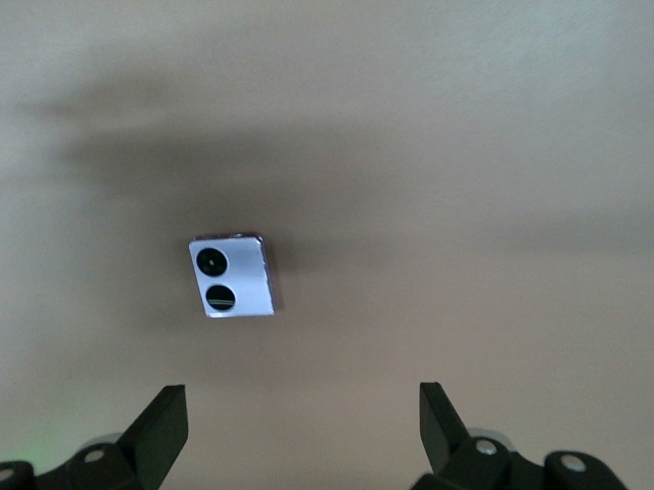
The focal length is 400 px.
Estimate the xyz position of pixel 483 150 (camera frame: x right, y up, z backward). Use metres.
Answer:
(0.129, 0.080, -0.329)

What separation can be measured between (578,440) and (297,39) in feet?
1.605

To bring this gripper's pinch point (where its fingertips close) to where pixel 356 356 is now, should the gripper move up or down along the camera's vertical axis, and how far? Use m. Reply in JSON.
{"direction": "down", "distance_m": 0.058}

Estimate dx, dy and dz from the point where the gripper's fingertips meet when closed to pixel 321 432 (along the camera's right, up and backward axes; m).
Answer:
(0.001, -0.162, -0.305)

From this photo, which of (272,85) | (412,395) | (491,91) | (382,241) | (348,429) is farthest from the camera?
(348,429)

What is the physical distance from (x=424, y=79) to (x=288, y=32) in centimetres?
11.6

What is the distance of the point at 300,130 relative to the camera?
344 millimetres

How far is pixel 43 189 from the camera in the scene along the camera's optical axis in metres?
0.400

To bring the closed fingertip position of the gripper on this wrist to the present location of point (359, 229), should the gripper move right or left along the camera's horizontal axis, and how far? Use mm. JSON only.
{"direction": "right", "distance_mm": 38}

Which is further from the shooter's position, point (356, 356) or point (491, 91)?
point (356, 356)

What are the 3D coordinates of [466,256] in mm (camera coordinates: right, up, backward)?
(126, -9, -365)

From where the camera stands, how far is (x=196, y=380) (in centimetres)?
46.7

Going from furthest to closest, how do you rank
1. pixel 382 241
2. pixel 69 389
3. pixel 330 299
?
pixel 69 389 → pixel 330 299 → pixel 382 241

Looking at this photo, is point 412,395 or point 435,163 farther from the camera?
point 412,395

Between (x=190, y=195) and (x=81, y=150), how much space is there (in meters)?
0.115

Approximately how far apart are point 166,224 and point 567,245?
1.242 feet

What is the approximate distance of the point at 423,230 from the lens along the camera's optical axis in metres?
0.361

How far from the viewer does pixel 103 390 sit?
495mm

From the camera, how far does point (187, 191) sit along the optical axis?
0.380m

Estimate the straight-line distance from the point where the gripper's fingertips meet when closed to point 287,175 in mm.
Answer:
234

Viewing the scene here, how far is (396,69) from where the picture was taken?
316 mm

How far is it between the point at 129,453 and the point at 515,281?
0.344 metres

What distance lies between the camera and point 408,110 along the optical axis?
12.83 inches

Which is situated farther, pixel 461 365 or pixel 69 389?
pixel 69 389

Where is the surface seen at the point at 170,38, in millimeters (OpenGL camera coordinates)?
(-135, 176, -331)

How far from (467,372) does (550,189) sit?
0.200 m

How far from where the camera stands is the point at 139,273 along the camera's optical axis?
16.61 inches
